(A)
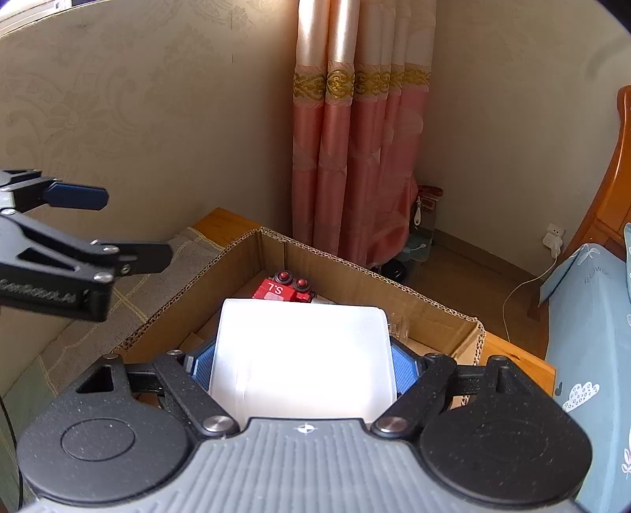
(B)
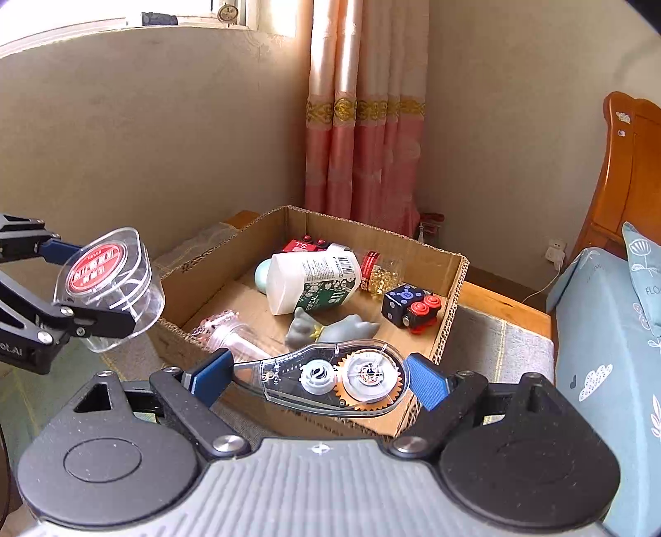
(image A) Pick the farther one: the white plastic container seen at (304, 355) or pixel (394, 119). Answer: pixel (394, 119)
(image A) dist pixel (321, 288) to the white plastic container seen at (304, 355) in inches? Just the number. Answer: 8.0
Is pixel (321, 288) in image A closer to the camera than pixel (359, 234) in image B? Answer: Yes
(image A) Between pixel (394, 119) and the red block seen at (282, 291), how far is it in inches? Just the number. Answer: 23.9
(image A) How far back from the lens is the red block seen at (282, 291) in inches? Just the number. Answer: 11.3
